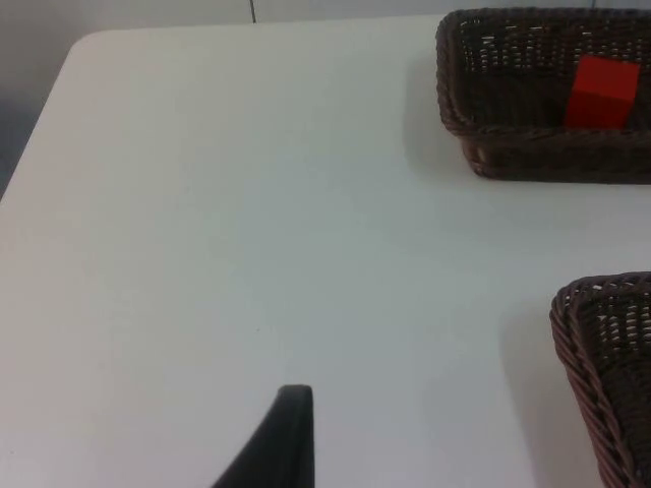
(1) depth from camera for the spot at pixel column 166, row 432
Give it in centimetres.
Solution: 41.9 cm
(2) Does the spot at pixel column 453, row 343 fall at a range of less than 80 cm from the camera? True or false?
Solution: true
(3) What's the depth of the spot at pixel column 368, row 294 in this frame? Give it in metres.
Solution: 0.484 m
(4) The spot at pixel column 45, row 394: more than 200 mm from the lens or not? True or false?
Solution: true
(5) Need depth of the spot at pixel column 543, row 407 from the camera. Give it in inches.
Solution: 16.4 in
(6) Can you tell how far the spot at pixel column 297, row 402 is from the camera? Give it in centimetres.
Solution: 12.9 cm
